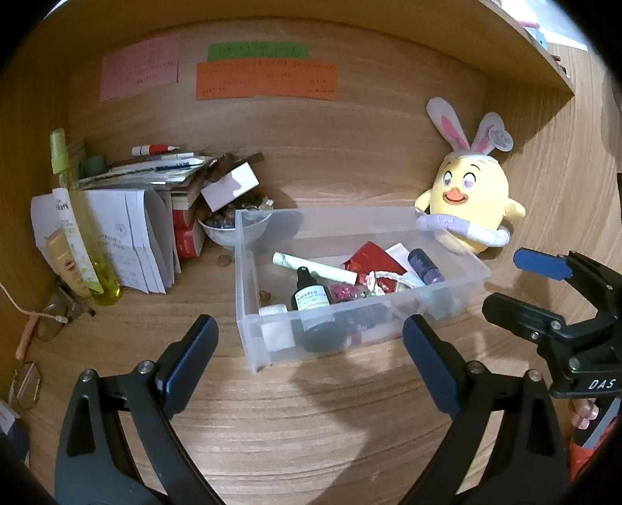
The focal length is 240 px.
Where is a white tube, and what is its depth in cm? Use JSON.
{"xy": [283, 260], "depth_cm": 29.5}
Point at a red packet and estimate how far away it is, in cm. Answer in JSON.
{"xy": [370, 258], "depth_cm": 29.0}
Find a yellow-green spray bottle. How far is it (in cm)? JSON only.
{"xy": [111, 288], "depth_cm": 22.1}
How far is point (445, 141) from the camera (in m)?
0.371
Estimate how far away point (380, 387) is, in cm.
18.0
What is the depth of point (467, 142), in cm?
32.5
